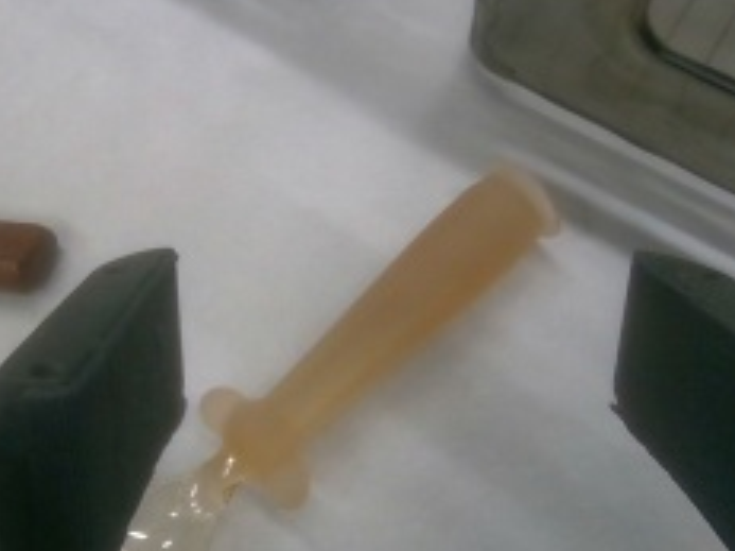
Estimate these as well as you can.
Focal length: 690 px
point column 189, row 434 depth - 14.4 centimetres.
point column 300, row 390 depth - 13.9 centimetres.
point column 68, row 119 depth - 17.0 centimetres.
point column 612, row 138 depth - 16.1 centimetres.
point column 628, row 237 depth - 15.3 centimetres.
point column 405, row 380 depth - 14.5 centimetres.
